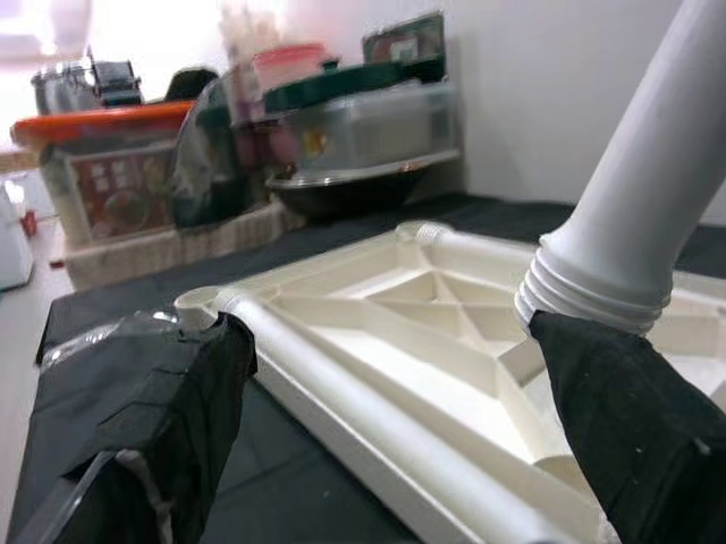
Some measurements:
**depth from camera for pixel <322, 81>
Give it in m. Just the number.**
0.858

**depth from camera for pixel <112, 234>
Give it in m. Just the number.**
1.009

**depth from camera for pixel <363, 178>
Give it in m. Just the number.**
0.861

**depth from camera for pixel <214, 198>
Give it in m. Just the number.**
1.092

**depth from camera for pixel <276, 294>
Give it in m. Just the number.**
0.513

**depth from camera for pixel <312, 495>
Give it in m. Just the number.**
0.275

